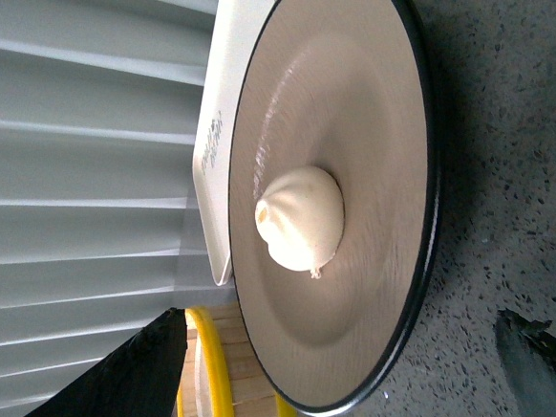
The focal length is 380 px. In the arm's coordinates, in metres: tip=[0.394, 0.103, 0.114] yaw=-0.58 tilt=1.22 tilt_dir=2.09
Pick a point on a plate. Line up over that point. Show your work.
Plate: at (336, 96)
Spot straight below the gripper: (533, 295)
Error right in the picture ≈ -0.102 m
Error up in the picture ≈ 0.088 m
Picture right, in the arm's axes = (cos(yaw), sin(yaw)) = (cos(-0.58), sin(-0.58)) = (0.836, -0.548)
Picture up, in the arm's axes = (-sin(yaw), cos(yaw)) = (0.548, 0.836)
Move = error right × picture right + error up × picture up = -0.102 × (0.836, -0.548) + 0.088 × (0.548, 0.836) = (-0.037, 0.129) m
New position = tip + move = (0.394, 0.103) + (-0.037, 0.129) = (0.357, 0.232) m
Length of the move = √((-0.037)² + 0.129²) = 0.134 m
Already lined up (within 0.02 m)? 0.134 ≥ 0.02, so no
